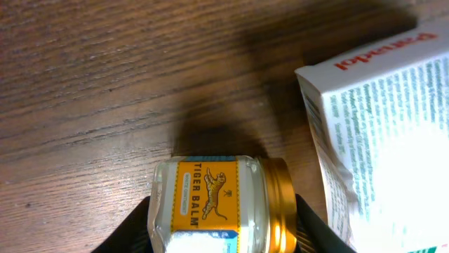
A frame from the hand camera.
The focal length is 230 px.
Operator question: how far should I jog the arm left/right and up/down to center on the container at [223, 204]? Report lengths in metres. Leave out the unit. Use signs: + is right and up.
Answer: (+0.000, +0.017)
